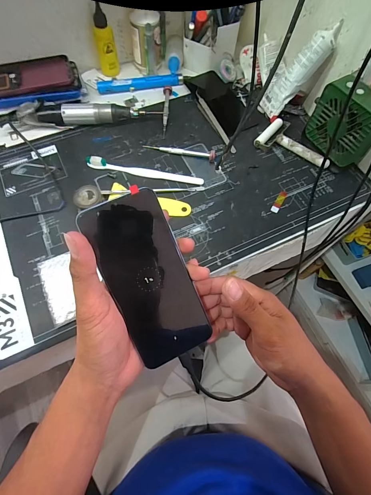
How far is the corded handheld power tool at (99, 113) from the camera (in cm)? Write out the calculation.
Edges: (34, 114), (163, 114)
Real size across the view ~ 22.2 cm
Apparent size = 163 - 34 = 129 px
Focal length ~ 280 px
Distance = focal length * real size / apparent size = 280 * 22.2 / 129 = 48.2 cm
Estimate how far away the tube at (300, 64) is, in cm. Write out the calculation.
Edges: (342, 19), (261, 110)
Real size across the view ~ 20.0 cm
Apparent size = sqrt((342 - 261)**2 + (110 - 19)**2) = 122 px
Distance = focal length * real size / apparent size = 280 * 20.0 / 122 = 45.9 cm
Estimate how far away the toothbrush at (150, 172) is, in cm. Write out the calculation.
Edges: (87, 160), (203, 185)
Real size across the view ~ 18.8 cm
Apparent size = sqrt((203 - 87)**2 + (185 - 160)**2) = 119 px
Distance = focal length * real size / apparent size = 280 * 18.8 / 119 = 44.2 cm
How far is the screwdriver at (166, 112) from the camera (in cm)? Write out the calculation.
Edges: (166, 87), (164, 137)
Real size across the view ~ 9.2 cm
Apparent size = sqrt((166 - 164)**2 + (137 - 87)**2) = 50 px
Distance = focal length * real size / apparent size = 280 * 9.2 / 50 = 51.5 cm
